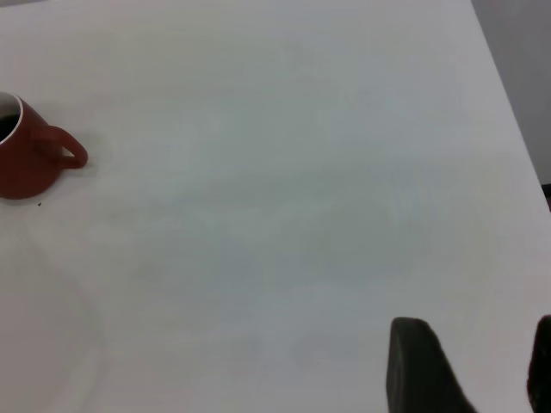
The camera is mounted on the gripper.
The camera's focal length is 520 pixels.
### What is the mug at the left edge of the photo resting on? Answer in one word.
Table

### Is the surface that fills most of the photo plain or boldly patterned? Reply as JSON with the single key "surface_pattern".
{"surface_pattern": "plain"}

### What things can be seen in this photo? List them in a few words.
A reddish-brown mug, a white tabletop, black gripper fingers

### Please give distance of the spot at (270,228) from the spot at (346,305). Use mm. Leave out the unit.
110

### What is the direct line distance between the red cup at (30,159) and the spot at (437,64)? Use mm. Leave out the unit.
466

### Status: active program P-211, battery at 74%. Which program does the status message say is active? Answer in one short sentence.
The active program is P-211.

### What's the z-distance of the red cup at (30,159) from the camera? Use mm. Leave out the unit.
544

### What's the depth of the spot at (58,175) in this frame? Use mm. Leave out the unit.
589

